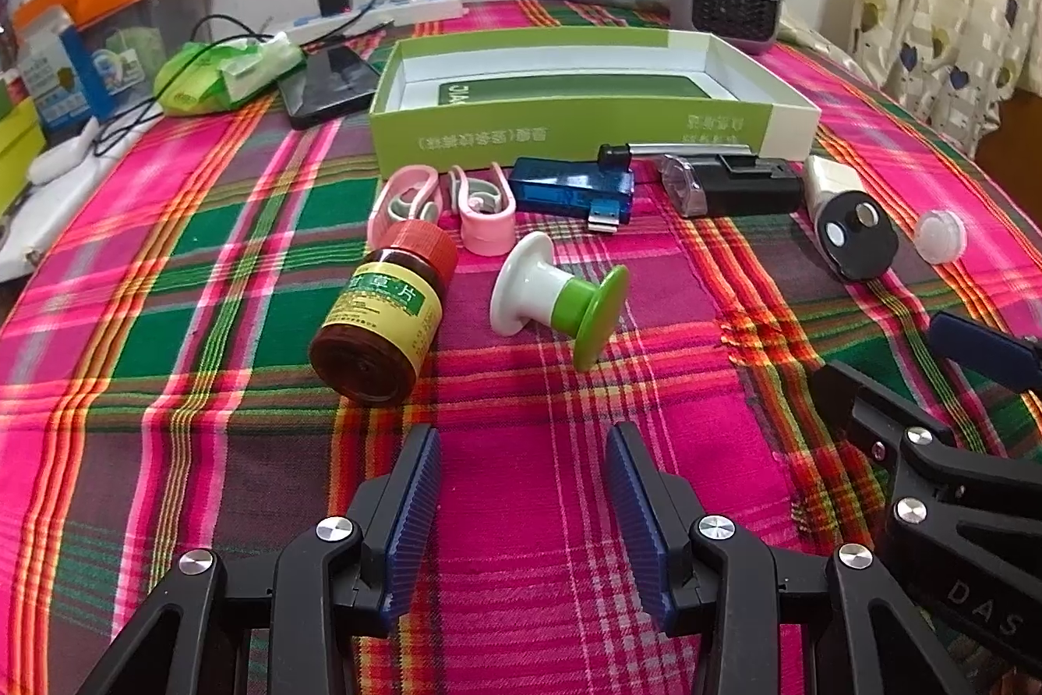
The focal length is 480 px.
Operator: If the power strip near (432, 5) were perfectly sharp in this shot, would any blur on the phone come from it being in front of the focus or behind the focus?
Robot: in front of the focus
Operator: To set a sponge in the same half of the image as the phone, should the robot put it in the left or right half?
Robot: left
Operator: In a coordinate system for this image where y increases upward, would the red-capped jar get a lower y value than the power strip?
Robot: yes
